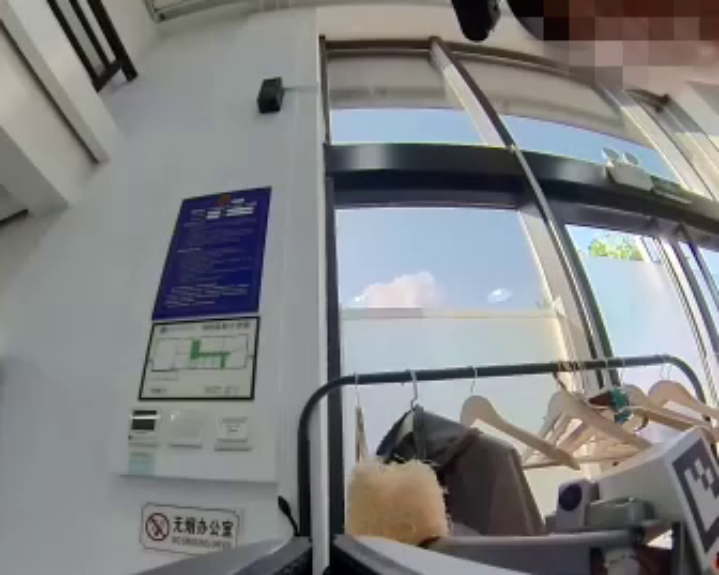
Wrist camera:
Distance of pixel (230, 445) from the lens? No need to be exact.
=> Looks like 0.6 m.
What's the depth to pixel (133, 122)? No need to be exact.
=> Its depth is about 1.4 m.
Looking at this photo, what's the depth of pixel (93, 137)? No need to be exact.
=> Approximately 1.2 m.
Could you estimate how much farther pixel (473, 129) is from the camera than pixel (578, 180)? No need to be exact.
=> 0.5 m, approximately.
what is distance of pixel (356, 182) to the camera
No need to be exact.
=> Its depth is about 1.5 m.
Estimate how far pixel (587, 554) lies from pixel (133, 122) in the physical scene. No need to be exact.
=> Best guess: 2.1 m.
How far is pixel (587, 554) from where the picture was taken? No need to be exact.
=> 0.1 m, roughly.
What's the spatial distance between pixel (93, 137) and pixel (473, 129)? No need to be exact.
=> Looks like 2.1 m.
